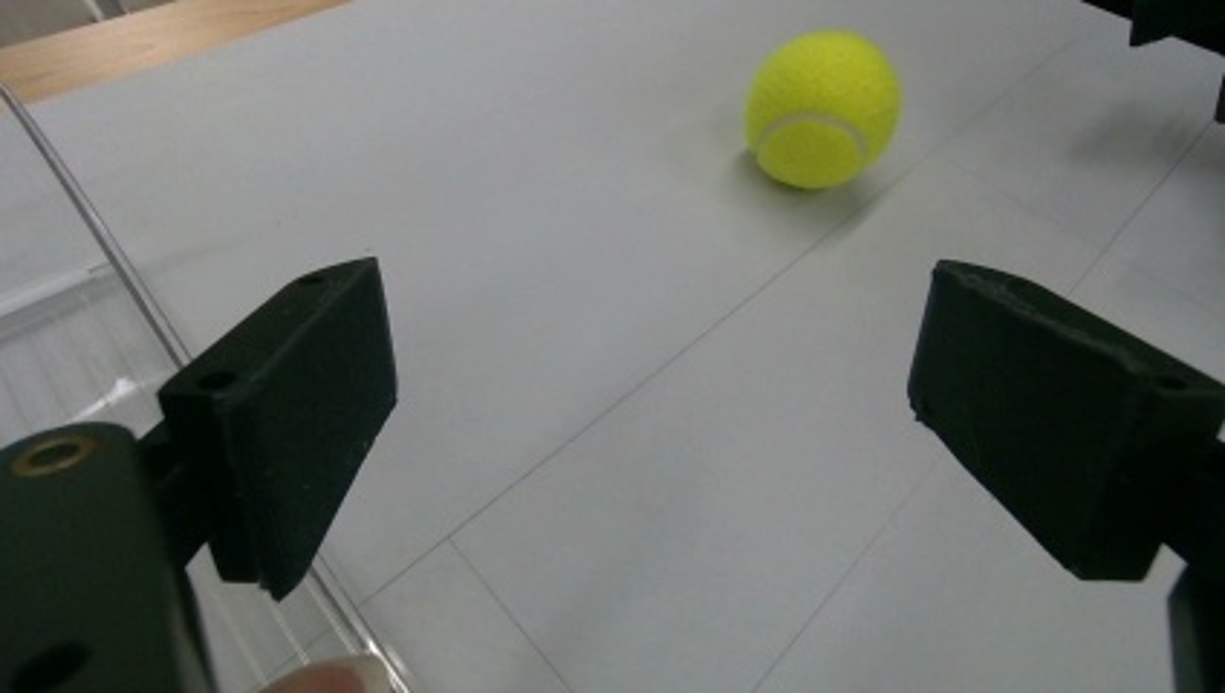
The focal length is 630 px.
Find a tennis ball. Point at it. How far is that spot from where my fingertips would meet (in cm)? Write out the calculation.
Where the fingertips would meet: at (640, 319), depth ≈ 10.8 cm
Tennis ball: at (821, 108), depth ≈ 25.3 cm
Ahead = object depth − fingertip depth = 25.3 − 10.8 = 14.5 cm
Right of the fingertips ≈ 8.0 cm
Down from the fingertips ≈ -9.2 cm
Distance = √(ahead² + right² + down²) = √(14.5² + 8.0² + (-9.2)²) = 18.9 cm
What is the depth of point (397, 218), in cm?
26.7
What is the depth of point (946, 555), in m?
0.20
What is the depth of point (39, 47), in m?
0.36
